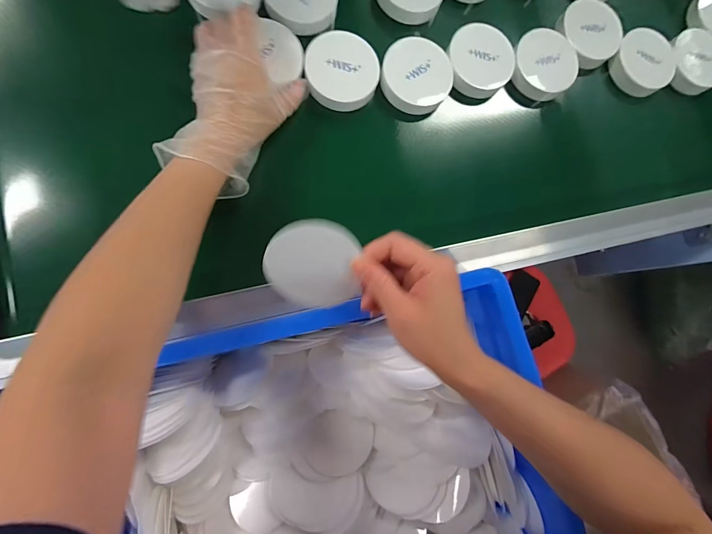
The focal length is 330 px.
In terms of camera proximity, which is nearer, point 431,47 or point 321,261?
point 321,261

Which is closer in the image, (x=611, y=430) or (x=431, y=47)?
(x=611, y=430)

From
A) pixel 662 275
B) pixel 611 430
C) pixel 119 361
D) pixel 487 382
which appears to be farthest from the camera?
pixel 662 275

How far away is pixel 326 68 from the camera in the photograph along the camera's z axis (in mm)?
345

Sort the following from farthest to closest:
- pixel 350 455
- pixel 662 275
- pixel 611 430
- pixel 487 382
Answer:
pixel 662 275 → pixel 350 455 → pixel 611 430 → pixel 487 382

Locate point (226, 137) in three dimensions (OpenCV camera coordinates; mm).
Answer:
(-110, -110, 285)

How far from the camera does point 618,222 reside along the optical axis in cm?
40.1

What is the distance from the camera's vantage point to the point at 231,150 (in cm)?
28.4

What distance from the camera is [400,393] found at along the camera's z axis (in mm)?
326

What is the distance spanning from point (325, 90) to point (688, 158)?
0.438m

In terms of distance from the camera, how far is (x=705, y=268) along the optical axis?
101.5 centimetres

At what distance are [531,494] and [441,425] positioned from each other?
0.108 meters

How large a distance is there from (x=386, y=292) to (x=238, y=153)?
178mm

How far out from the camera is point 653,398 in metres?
1.321

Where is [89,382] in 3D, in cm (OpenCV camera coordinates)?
(-14.9, 6.5, 18.7)

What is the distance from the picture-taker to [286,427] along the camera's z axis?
35.1cm

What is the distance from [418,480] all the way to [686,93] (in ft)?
1.855

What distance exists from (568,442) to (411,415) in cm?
12.9

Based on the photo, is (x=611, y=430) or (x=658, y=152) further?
(x=658, y=152)

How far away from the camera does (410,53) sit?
1.172 ft

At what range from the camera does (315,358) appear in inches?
14.38

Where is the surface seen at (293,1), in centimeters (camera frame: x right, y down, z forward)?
(-6.5, -27.5, 34.6)

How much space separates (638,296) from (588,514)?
4.116ft
